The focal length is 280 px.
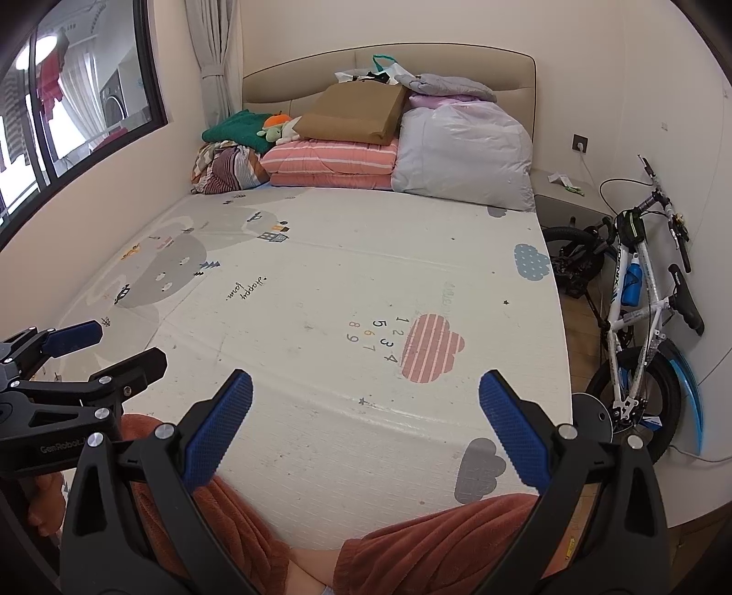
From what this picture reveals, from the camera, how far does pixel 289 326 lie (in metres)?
0.57

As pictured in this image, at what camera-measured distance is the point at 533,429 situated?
0.07 meters

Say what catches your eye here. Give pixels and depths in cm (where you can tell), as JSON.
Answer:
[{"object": "white bicycle", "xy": [641, 293]}, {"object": "window", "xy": [68, 114]}, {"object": "grey pillow", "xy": [462, 155], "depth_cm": 80.5}, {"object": "white plastic bag", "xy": [397, 71]}, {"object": "brown paper bag", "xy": [357, 114], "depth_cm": 90.5}, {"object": "bedside table", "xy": [571, 201], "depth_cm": 97.1}]

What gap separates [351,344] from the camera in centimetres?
52.7

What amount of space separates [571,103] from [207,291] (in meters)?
1.77

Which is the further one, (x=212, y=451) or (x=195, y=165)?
(x=195, y=165)

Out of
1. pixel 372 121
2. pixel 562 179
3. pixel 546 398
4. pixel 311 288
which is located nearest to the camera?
pixel 546 398

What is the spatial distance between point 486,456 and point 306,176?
1131mm

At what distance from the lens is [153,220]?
3.897 feet

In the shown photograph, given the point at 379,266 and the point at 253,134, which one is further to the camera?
the point at 253,134

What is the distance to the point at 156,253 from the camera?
0.89 meters

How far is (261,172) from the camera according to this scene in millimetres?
1219

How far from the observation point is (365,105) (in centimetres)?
90.5

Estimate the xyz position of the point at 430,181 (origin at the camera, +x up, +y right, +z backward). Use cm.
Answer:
(38.8, 22.3, -89.5)

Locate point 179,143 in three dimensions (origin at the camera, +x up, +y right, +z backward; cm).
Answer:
(86.8, -107.6, -118.9)

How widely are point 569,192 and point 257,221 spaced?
4.559 feet

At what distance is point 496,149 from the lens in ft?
2.50

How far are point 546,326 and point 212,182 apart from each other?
1.53 meters
